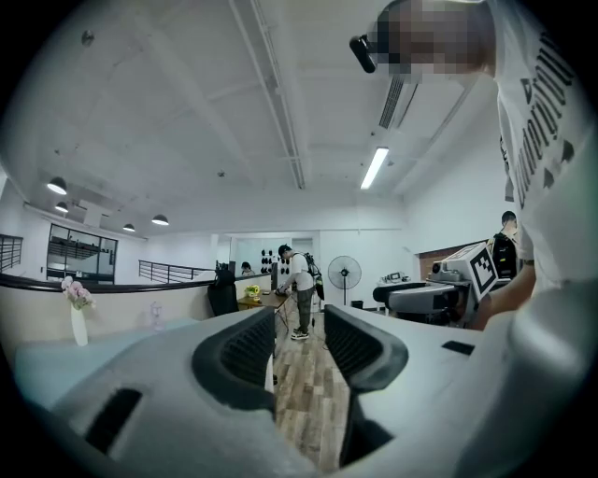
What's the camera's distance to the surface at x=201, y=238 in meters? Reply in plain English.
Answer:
I'd say 4.45 m.
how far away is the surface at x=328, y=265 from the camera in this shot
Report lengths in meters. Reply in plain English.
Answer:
Around 3.45 m.
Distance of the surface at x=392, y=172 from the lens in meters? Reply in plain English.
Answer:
It's roughly 2.76 m from the lens.
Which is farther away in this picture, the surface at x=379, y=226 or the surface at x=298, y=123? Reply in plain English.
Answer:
The surface at x=379, y=226 is deeper.
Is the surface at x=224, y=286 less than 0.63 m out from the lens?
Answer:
no
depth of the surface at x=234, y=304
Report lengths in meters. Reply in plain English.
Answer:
1.41 m or so.
